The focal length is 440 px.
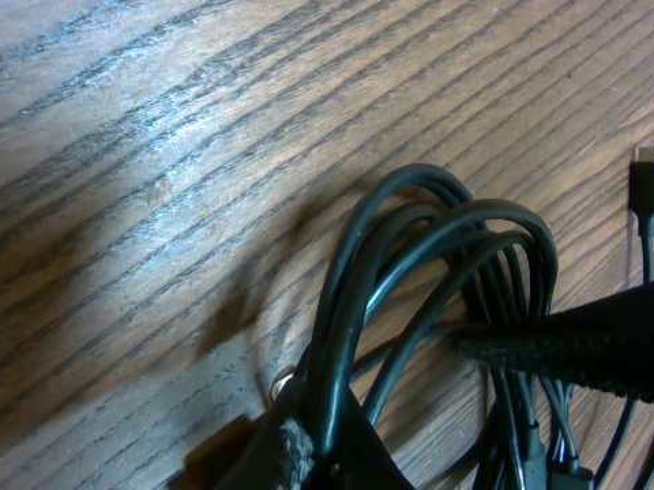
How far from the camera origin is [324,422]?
7.6 centimetres

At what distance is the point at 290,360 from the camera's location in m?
0.121

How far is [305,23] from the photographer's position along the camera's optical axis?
0.363ft

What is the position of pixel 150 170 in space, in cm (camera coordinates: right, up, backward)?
(-3.9, 1.6, -9.6)

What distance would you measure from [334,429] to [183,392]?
5.0cm

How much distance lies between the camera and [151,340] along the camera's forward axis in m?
0.101

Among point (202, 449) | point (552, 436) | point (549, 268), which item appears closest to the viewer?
point (202, 449)

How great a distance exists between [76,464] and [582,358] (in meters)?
0.137

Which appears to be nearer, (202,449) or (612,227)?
(202,449)

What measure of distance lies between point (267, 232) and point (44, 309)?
0.051 metres

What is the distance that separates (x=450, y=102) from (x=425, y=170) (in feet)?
0.089

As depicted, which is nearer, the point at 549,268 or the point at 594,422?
the point at 549,268

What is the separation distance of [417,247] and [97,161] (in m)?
0.076

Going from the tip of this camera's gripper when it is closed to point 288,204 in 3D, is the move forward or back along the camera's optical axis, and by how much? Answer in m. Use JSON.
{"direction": "forward", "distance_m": 0.019}

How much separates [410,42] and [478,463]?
0.152m

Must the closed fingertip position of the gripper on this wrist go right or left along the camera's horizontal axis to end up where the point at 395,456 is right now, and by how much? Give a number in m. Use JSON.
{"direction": "right", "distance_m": 0.025}

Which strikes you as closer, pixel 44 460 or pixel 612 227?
pixel 44 460

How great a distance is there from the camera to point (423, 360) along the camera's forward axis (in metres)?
0.147

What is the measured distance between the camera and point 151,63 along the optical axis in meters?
0.094

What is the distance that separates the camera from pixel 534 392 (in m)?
0.181

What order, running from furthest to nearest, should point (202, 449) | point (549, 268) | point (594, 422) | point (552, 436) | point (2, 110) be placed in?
point (594, 422) > point (552, 436) > point (549, 268) > point (202, 449) > point (2, 110)

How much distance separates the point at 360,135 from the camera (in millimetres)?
123

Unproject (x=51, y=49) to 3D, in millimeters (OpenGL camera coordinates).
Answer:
(-53, 38, -84)

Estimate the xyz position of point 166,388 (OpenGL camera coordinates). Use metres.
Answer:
(-0.038, -0.034, -0.104)

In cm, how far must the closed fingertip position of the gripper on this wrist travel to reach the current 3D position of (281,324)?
2.8

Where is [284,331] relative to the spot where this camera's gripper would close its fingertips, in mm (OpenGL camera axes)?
(-10, 11, -23)

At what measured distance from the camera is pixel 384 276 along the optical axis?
4.29 inches
